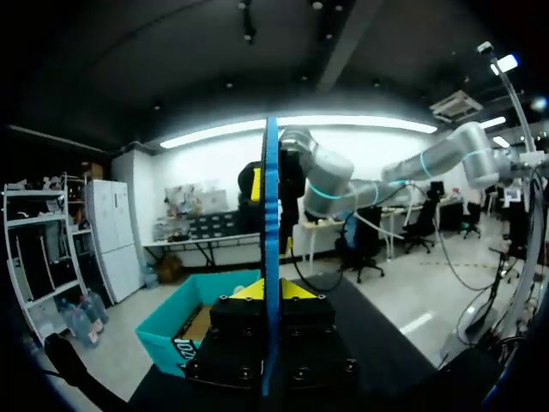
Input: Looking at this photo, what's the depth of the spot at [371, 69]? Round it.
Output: 2.1 metres
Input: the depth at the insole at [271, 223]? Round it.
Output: 0.1 metres
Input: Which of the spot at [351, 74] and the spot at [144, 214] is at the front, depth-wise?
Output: the spot at [351, 74]
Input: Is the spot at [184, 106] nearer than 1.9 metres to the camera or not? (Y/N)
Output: N
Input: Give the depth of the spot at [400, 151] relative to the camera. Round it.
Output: 3.1 metres
